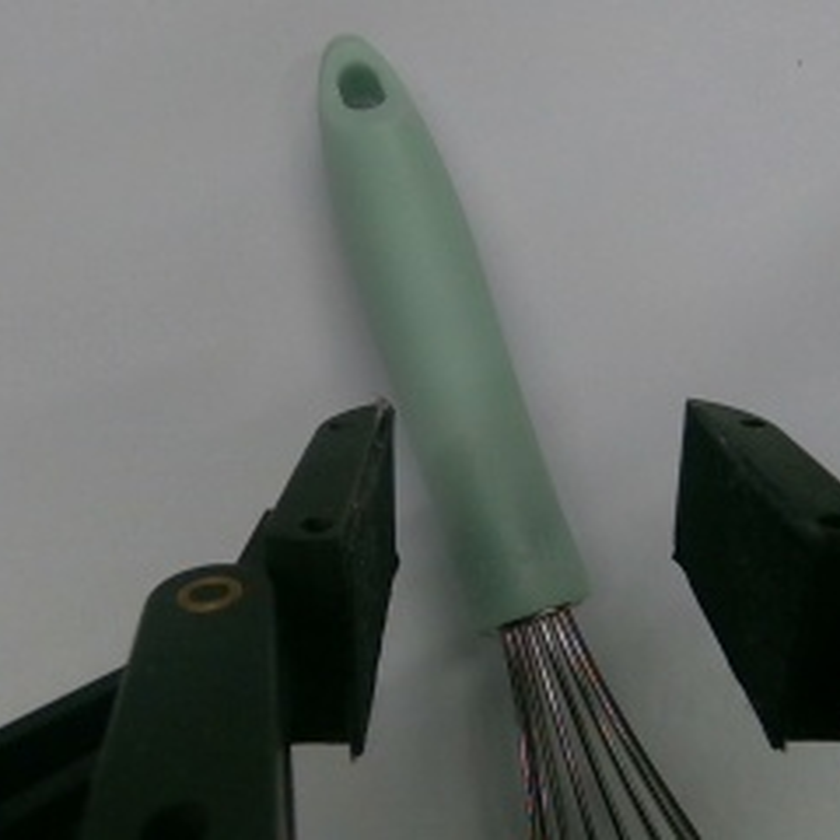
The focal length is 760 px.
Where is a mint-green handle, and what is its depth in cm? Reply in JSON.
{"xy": [400, 215], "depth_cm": 14.4}
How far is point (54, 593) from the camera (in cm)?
15.0
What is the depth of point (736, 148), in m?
0.171
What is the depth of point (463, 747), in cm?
14.5
